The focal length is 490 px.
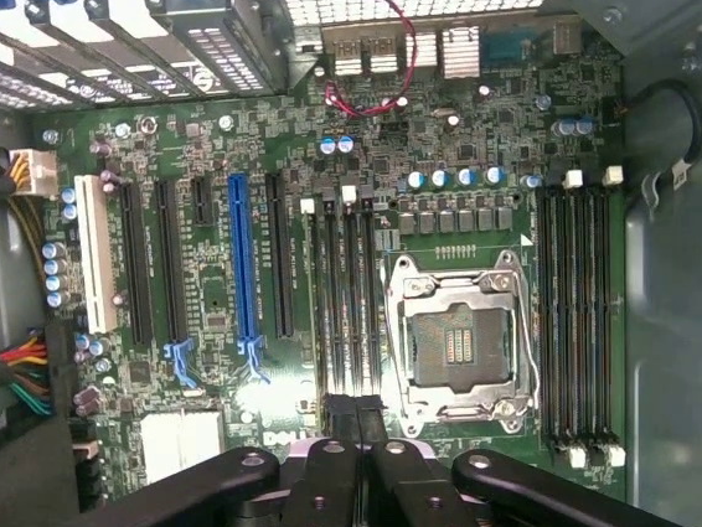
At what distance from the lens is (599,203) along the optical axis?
263 millimetres

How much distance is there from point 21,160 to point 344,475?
0.244 meters

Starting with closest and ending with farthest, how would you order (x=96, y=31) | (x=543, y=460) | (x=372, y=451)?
1. (x=372, y=451)
2. (x=96, y=31)
3. (x=543, y=460)

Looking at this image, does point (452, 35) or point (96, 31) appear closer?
point (96, 31)

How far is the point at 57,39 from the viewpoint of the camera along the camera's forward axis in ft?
0.565

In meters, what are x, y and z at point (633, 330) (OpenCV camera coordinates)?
(0.153, 0.036, 0.269)

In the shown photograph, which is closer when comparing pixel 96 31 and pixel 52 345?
pixel 96 31

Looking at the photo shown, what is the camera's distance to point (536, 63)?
0.851 feet

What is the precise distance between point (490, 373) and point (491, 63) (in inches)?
6.60

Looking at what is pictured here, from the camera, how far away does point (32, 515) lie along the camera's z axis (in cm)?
22.7

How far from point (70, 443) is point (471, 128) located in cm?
27.6

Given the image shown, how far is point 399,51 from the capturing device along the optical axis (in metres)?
0.248

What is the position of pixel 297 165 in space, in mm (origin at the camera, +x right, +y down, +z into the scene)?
(-30, -54, 268)

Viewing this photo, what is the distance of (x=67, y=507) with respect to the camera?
0.252 metres

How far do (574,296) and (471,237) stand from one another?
65 mm

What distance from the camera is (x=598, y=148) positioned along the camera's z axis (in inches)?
10.43

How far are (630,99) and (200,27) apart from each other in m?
0.212

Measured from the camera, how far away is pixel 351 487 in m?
0.090

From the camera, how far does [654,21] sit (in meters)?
0.185

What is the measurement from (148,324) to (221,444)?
8.1cm

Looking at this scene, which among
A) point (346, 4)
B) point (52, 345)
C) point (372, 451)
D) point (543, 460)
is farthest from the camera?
point (543, 460)

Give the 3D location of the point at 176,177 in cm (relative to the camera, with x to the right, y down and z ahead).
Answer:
(-9.8, -4.8, 26.9)
